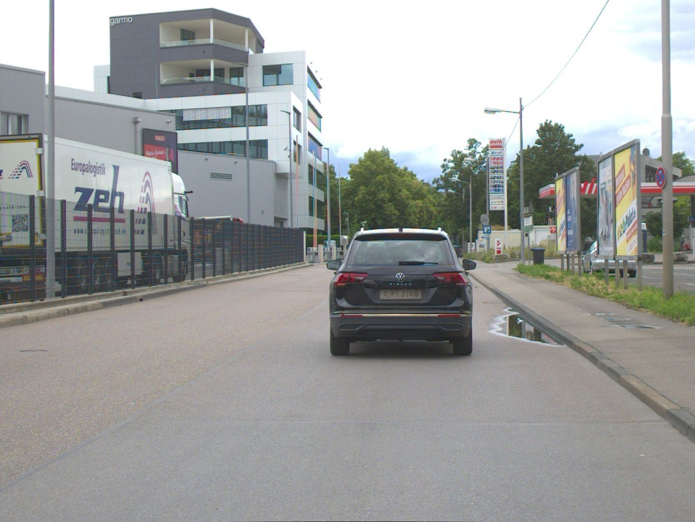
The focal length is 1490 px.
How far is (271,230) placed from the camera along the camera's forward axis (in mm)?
68630

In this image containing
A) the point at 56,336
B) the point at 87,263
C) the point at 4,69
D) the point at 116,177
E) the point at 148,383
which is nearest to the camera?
the point at 148,383

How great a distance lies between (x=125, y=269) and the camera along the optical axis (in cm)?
3678

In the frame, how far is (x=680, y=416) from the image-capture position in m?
12.1

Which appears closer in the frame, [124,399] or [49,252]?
[124,399]

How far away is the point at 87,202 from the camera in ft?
127

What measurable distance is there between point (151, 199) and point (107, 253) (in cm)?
1068

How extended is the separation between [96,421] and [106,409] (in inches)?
29.8

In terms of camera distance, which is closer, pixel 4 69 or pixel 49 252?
pixel 49 252

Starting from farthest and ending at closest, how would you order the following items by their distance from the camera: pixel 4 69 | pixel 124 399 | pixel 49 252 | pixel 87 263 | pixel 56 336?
pixel 4 69, pixel 87 263, pixel 49 252, pixel 56 336, pixel 124 399

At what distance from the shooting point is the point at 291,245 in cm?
7848

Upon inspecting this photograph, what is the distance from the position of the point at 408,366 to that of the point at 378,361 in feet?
2.55

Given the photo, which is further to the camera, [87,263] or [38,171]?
[38,171]

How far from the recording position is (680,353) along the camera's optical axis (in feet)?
58.3

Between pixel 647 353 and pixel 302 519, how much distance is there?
413 inches

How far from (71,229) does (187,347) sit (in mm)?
11838

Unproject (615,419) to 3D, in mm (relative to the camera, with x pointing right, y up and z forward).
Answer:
(2253, -1324, 12528)

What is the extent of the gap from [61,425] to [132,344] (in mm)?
9170

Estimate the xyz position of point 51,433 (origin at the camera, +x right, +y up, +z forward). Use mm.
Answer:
(-2281, -1318, 11500)

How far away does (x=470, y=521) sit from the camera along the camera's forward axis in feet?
26.5

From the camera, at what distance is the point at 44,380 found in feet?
51.5

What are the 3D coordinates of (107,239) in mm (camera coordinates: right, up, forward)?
(-5580, 495, 34582)

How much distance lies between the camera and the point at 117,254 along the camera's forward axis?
1407 inches
